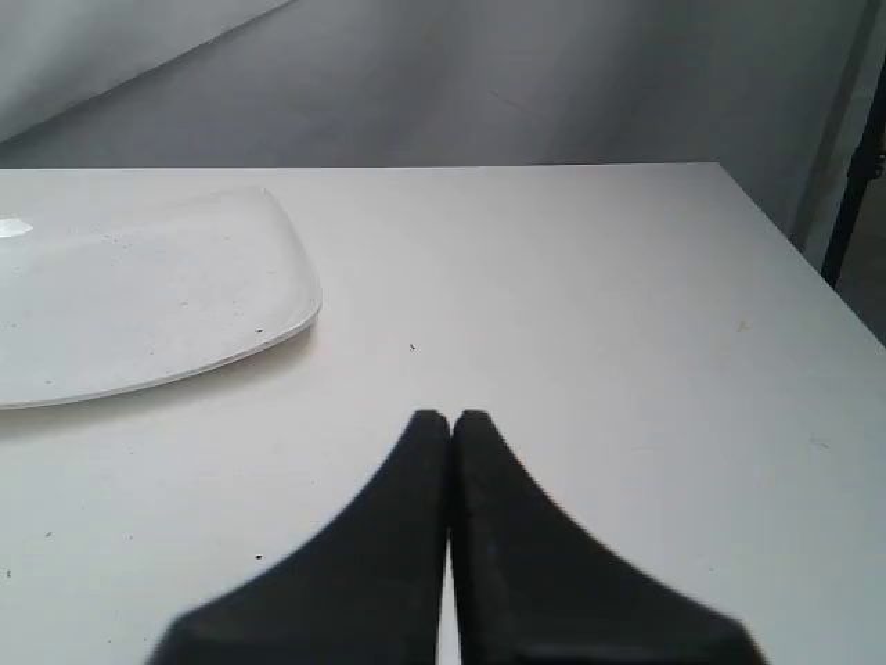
Relative to my fingers, the plate at <140, 297> is on my left.
